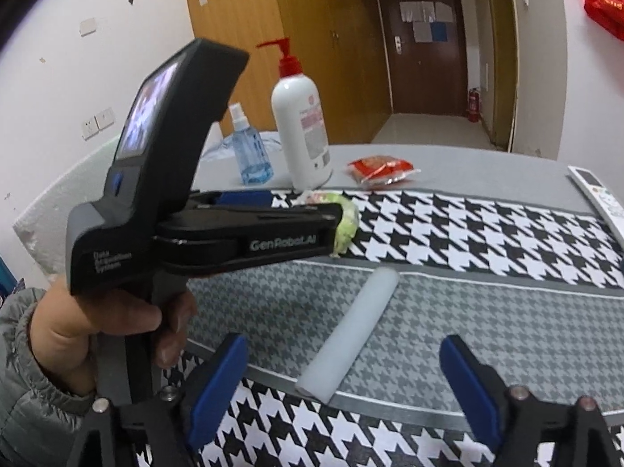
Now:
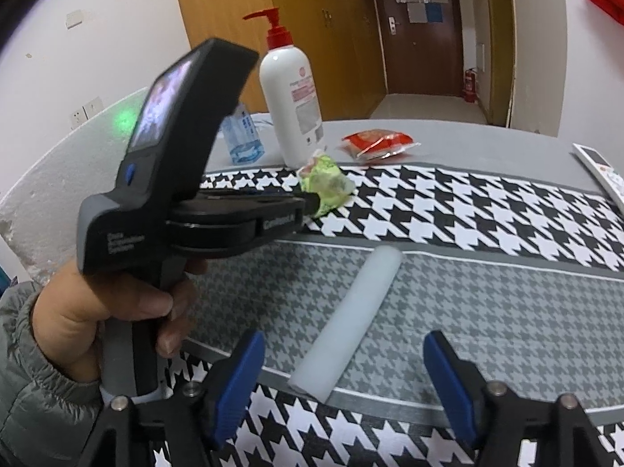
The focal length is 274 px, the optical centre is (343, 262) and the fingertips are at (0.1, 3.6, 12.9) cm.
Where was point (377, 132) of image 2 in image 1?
[380, 159]
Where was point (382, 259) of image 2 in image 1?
[381, 278]
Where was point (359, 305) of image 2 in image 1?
[359, 319]
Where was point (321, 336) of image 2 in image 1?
[325, 346]
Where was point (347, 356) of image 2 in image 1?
[347, 364]
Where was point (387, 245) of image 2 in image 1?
[386, 266]
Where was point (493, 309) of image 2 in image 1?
[480, 324]
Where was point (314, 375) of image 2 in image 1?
[318, 380]
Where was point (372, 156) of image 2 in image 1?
[375, 182]
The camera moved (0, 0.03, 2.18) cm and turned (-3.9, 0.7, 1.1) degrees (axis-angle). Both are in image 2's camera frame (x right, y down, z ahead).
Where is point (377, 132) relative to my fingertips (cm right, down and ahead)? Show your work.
In image 1: (380, 159)
Lens distortion: small
With the camera's turn undone = (380, 159) rotated by (3.9, -0.7, -1.1) degrees = (375, 137)
Shift in y = 137 - 132 = 5 px, too small to triangulate
Depth ~ 29.7 cm
Right of the camera ~ 4.0 cm
Down from the camera ~ -15.4 cm
Offset = (right, down, depth) - fingertips = (4.0, -15.4, 29.7) - (0.1, 3.6, 12.9) = (3.9, -19.0, 16.8) cm
If I closed now, would that point be between the fingertips? no
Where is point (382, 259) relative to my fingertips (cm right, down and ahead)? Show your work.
In image 1: (381, 278)
Lens distortion: small
With the camera's turn undone = (381, 278) rotated by (3.9, -0.7, -1.1) degrees = (378, 259)
Shift in x = 378 - 382 = -4 px, too small to triangulate
Depth ~ 17.9 cm
Right of the camera = (x - centre x) * depth / focal length = (382 - 343) * 17.9 / 274 = 2.5 cm
Down from the camera = (y - centre y) * depth / focal length = (259 - 262) * 17.9 / 274 = -0.2 cm
Offset = (right, down, depth) - fingertips = (2.5, -0.2, 17.9) - (0.1, 3.6, 12.9) = (2.4, -3.8, 5.0) cm
If I closed now, would that point be between the fingertips? no
